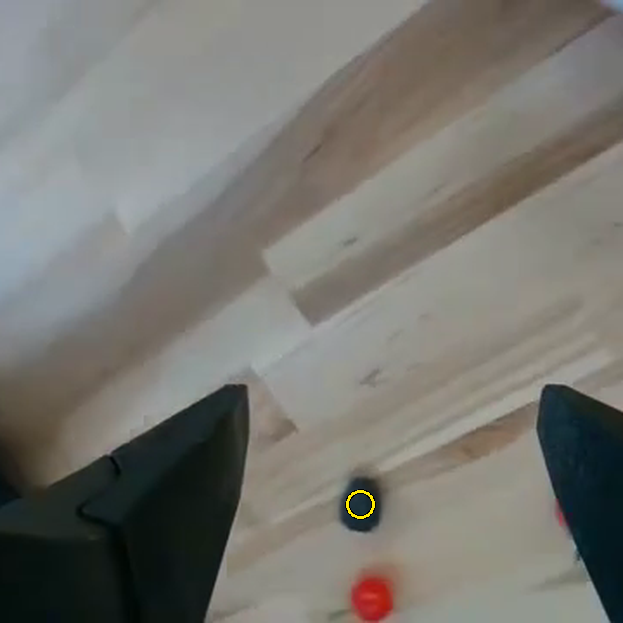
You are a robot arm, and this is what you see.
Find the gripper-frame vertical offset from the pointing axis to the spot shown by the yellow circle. 161 mm down
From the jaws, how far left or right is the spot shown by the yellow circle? 8 mm to the left
